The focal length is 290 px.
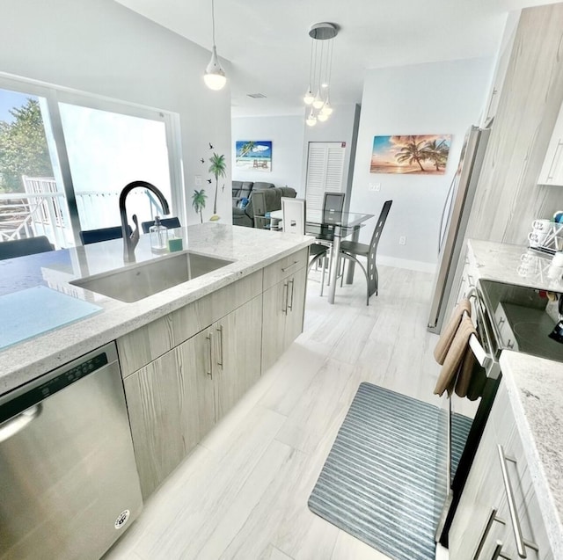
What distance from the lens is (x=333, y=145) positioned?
21.3 feet

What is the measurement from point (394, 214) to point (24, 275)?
4.26m

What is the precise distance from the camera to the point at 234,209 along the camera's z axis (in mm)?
6281

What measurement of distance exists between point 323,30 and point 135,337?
3.36m

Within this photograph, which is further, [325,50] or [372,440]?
[325,50]

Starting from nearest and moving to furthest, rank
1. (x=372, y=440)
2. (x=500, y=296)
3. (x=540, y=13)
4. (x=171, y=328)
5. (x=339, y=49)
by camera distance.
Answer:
(x=171, y=328), (x=500, y=296), (x=372, y=440), (x=540, y=13), (x=339, y=49)

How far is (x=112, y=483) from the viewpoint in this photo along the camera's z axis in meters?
0.98

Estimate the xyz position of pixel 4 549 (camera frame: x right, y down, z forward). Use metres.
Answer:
(-0.68, 0.66, 0.71)

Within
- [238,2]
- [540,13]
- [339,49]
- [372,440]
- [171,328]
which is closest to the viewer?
[171,328]

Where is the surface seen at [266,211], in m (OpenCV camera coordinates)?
(-0.24, -1.07, 4.53)

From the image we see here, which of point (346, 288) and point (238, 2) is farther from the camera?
point (346, 288)

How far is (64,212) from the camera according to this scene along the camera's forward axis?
286cm

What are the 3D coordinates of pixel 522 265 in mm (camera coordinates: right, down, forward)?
(1467, -91, 1775)

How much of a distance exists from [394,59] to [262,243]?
134 inches

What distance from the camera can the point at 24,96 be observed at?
2.42m

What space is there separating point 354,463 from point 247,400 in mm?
712

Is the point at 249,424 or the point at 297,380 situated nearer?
the point at 249,424

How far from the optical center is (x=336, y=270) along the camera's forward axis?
10.3ft

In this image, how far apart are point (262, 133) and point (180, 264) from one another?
7.39 m

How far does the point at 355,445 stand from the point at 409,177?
12.2 ft

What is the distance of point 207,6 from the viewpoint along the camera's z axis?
2.63 m

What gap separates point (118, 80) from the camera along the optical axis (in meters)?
2.88

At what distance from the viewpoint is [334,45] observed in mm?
3266
